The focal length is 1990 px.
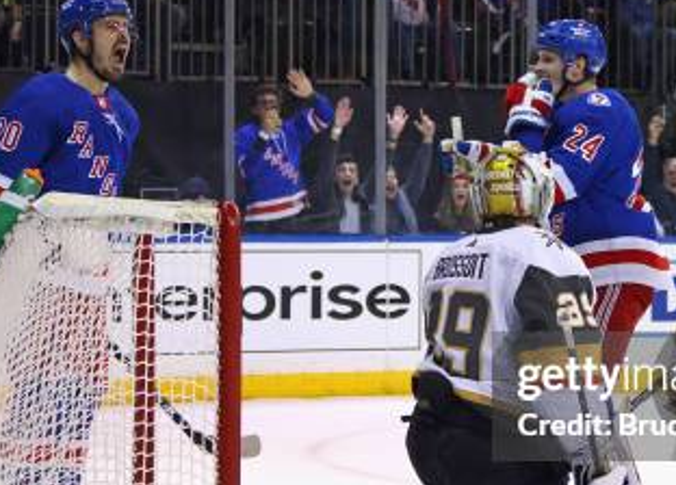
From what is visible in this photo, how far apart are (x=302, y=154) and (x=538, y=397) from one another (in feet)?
17.0

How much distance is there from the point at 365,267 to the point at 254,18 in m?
1.29

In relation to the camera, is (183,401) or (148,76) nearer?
(183,401)

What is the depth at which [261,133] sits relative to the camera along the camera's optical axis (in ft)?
29.9

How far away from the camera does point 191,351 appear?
4.72m

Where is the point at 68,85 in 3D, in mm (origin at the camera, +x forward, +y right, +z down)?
(5071, -687, -400)

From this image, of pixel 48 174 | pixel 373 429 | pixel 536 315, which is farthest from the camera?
pixel 373 429

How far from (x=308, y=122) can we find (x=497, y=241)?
5003 millimetres

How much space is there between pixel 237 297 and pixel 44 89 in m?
1.29

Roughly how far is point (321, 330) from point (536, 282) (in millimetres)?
5255

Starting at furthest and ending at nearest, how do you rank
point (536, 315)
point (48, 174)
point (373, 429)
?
point (373, 429), point (48, 174), point (536, 315)

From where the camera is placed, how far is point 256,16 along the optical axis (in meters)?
9.19

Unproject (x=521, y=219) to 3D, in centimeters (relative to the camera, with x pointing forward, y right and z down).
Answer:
(431, 40, -5)

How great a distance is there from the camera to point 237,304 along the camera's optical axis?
397 centimetres

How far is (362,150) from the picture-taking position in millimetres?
9319

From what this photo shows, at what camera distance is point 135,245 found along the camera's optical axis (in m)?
4.41

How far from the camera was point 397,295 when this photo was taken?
9.50 meters

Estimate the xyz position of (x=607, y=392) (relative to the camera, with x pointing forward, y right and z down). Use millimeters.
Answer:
(4366, 594, 332)

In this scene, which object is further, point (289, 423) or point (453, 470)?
point (289, 423)

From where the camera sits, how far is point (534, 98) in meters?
5.60

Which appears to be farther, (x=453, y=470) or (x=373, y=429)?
(x=373, y=429)

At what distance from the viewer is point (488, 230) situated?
4.34 meters

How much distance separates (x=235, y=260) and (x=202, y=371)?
0.66 m
